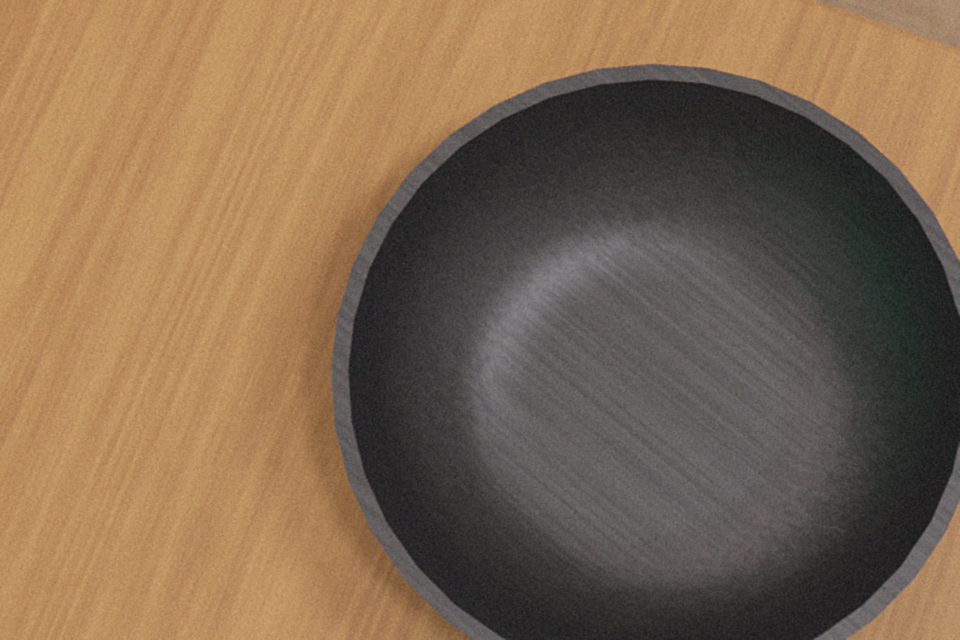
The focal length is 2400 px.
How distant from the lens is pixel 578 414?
1.454ft

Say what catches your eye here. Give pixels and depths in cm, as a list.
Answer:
- bowl (653, 367): 44.5 cm

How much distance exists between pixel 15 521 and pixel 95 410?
0.083ft

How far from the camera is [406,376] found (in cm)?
43.5

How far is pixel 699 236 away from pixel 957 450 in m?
0.067

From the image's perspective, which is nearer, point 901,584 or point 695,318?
point 901,584

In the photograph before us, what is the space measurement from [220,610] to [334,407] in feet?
0.164

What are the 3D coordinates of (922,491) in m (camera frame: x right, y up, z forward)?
(0.077, -0.030, 0.416)

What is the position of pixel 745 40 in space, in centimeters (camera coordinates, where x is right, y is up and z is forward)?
(5.1, 5.4, 46.5)

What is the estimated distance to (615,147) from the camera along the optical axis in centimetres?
44.2

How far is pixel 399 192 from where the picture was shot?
1.403 feet

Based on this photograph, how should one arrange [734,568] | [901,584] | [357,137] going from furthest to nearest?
[357,137] > [734,568] > [901,584]

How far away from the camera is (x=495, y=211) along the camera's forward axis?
44.2 centimetres

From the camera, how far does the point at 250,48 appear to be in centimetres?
47.0

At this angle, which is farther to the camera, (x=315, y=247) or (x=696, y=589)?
(x=315, y=247)

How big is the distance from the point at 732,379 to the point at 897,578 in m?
0.055

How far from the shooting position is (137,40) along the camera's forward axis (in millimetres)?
471

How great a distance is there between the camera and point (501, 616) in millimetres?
415
